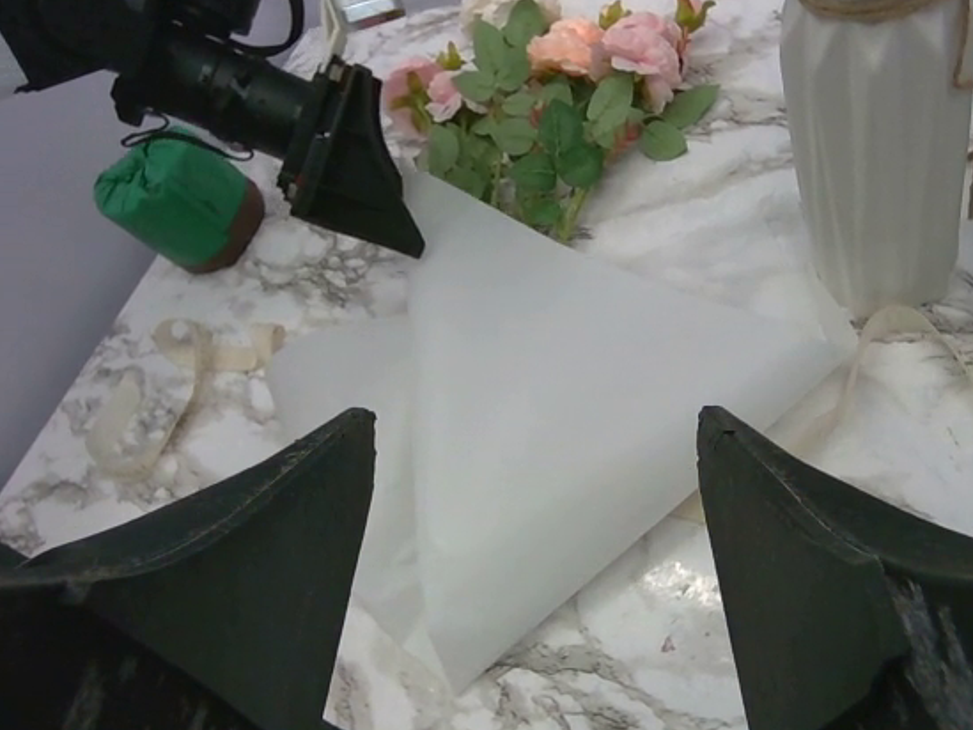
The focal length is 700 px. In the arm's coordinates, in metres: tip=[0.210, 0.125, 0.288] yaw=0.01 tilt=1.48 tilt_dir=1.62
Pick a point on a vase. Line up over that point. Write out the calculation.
Vase: at (878, 105)
Spot straight below the gripper: (755, 646)
Gap right in the picture: about 0.109 m
Gap up in the picture: about 0.172 m
Picture right, in the arm's axes = (cos(yaw), sin(yaw)) = (cos(0.01), sin(0.01)) = (1.000, 0.010)
Picture up, in the arm's axes = (-sin(yaw), cos(yaw)) = (-0.010, 1.000)
Move = gap right * picture right + gap up * picture up = 0.109 * (1.000, 0.010) + 0.172 * (-0.010, 1.000) = (0.107, 0.173) m
New position = tip + move = (0.210, 0.125) + (0.107, 0.173) = (0.317, 0.298) m
Length of the move = sqrt(0.107^2 + 0.173^2) = 0.203 m
Lined up to begin with (within 0.02 m)? 0.203 >= 0.02, so no
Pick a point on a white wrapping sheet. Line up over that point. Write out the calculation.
White wrapping sheet: at (543, 380)
Spot straight below the gripper: (755, 646)
Gap right in the picture: about -0.098 m
Gap up in the picture: about 0.153 m
Picture right, in the arm's axes = (cos(yaw), sin(yaw)) = (cos(0.01), sin(0.01)) = (1.000, 0.010)
Picture up, in the arm's axes = (-sin(yaw), cos(yaw)) = (-0.010, 1.000)
Move = gap right * picture right + gap up * picture up = -0.098 * (1.000, 0.010) + 0.153 * (-0.010, 1.000) = (-0.100, 0.152) m
New position = tip + move = (0.210, 0.125) + (-0.100, 0.152) = (0.110, 0.277) m
Length of the move = sqrt((-0.100)^2 + 0.152^2) = 0.182 m
Lined up to begin with (within 0.02 m)? 0.182 >= 0.02, so no
